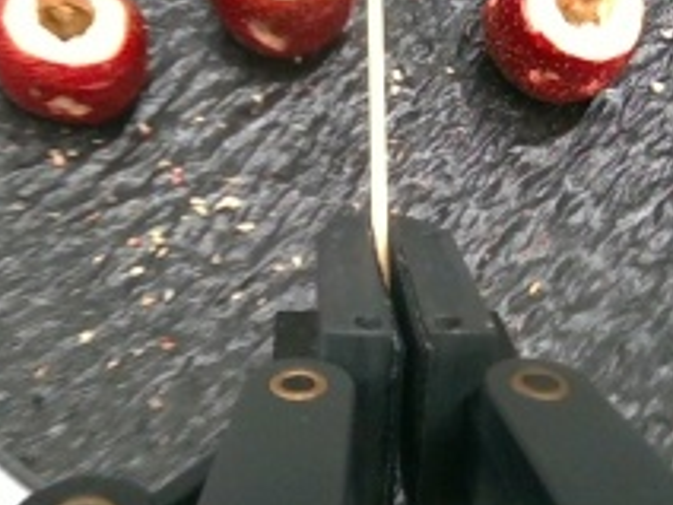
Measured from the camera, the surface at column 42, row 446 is one hundred seven millimetres away.
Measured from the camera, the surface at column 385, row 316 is eighty-one millimetres away.
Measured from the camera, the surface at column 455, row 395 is seventy-seven millimetres away.
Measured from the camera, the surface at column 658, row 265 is one hundred thirty-six millimetres away.
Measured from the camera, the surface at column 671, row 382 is one hundred twenty-five millimetres away.
